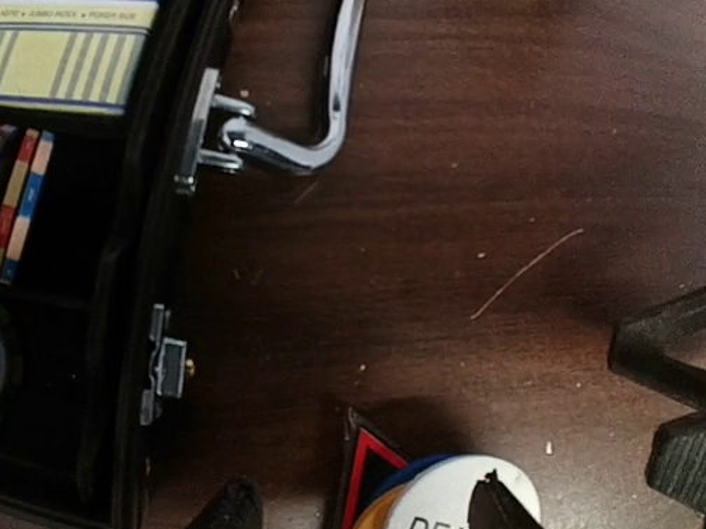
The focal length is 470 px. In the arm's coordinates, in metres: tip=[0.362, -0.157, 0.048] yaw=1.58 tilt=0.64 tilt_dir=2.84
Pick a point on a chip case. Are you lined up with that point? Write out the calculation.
Chip case: at (137, 330)
Where the gripper would land, going straight down: (345, 471)
Offset right in the picture ≈ -0.049 m
Offset up in the picture ≈ 0.037 m
Picture right, in the arm's axes = (cos(yaw), sin(yaw)) = (cos(1.58), sin(1.58)) = (-0.009, 1.000)
Picture up, in the arm's axes = (-sin(yaw), cos(yaw)) = (-1.000, -0.009)
Move = offset right * picture right + offset up * picture up = -0.049 * (-0.009, 1.000) + 0.037 * (-1.000, -0.009) = (-0.037, -0.049) m
New position = tip + move = (0.362, -0.157) + (-0.037, -0.049) = (0.325, -0.206) m
Distance to move = sqrt((-0.037)^2 + (-0.049)^2) = 0.061 m
Lined up (within 0.02 m)? 0.061 >= 0.02, so no
